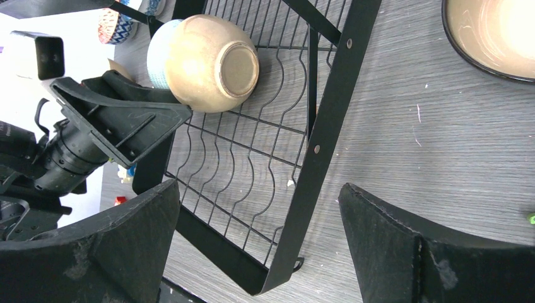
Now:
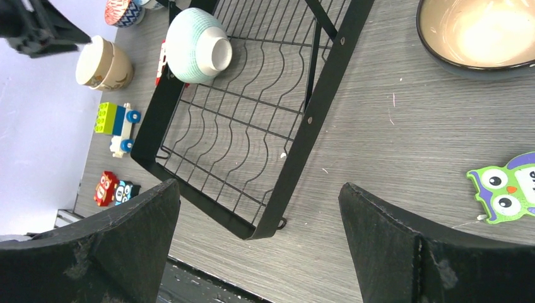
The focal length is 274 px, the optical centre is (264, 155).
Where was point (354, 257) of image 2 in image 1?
on the gripper
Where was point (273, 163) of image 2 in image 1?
[281, 193]
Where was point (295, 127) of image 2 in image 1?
[303, 150]
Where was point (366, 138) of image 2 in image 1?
[387, 163]
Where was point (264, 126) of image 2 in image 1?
[268, 149]
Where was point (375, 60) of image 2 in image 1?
[391, 62]
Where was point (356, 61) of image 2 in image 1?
[368, 65]
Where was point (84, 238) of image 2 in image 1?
on the gripper
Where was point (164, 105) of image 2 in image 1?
hidden
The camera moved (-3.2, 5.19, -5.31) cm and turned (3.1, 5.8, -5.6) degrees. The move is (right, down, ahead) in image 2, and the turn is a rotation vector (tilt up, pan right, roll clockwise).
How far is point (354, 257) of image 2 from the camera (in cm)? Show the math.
Match in image 1: it moves with the camera, so can't triangulate
Depth by eye ≈ 12.7 cm
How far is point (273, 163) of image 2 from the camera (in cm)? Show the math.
Match in image 1: (281, 193)
Lens distortion: small
Corrected for the turn = (281, 193) rotated by (-3.1, -5.8, 5.6) degrees = (249, 208)
Parallax in y = 208 − 163 = 45 px
Pixels from centre = 208 − 155 = 53 px
Depth = (focal length × move down − pixels from centre × move ahead) ÷ parallax = (274 × 5.19 − 53 × (-5.31)) ÷ 45 = (1422.06 − (-281.43)) ÷ 45 = 1703.49 ÷ 45 = 37.9 cm
